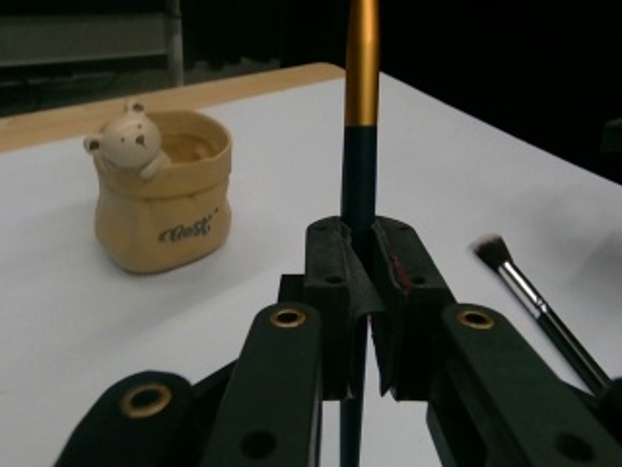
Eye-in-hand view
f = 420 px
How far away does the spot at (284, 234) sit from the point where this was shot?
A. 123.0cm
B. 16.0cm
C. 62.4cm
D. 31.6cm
D
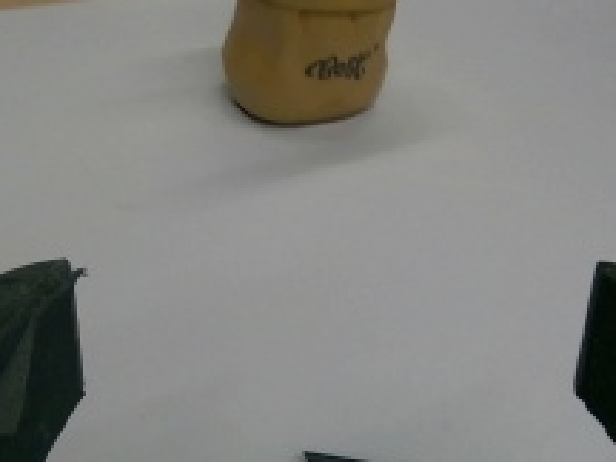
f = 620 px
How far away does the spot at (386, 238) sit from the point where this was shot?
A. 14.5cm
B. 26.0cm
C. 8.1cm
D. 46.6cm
B
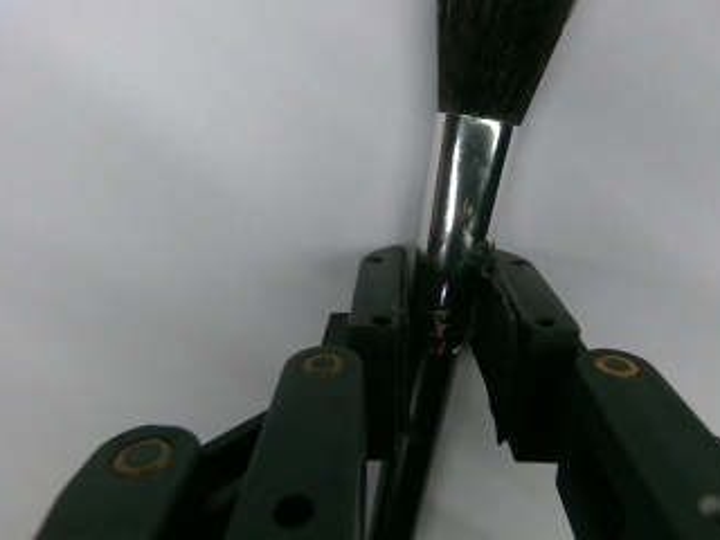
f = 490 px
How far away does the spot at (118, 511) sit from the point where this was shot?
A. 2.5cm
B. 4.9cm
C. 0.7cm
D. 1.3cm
B
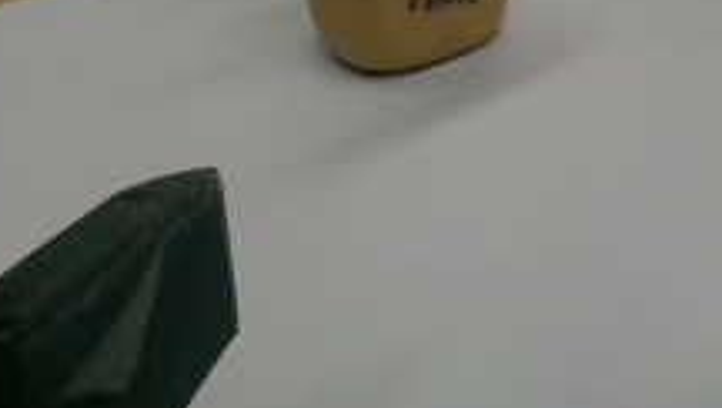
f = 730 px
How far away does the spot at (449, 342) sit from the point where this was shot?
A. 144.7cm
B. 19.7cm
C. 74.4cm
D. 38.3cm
B
